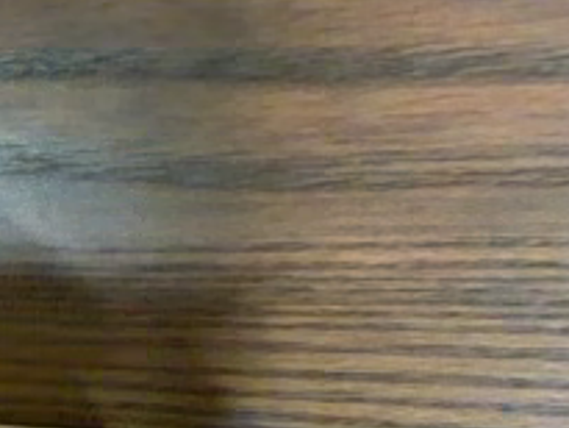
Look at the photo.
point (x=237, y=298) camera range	9.1 cm.
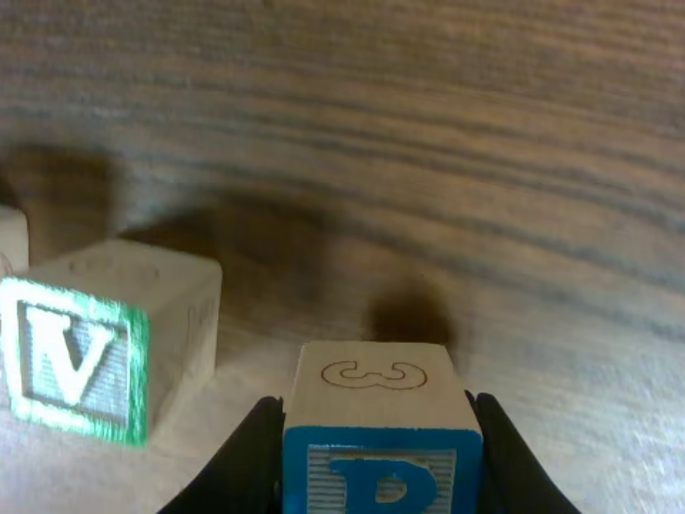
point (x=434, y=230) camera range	10.0 cm.
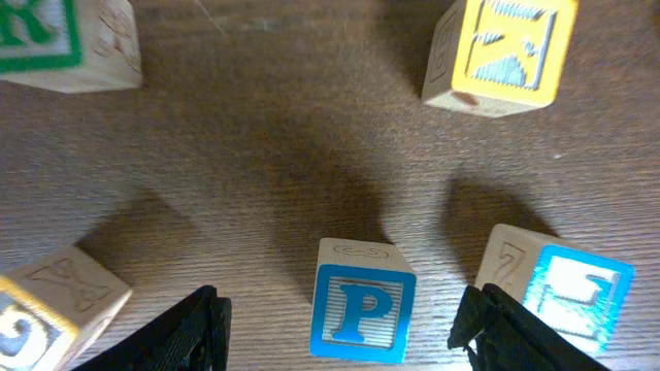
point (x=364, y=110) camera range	13.1 cm.
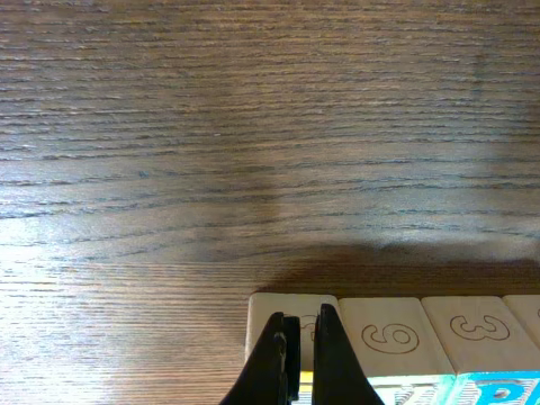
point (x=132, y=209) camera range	10.8 cm.
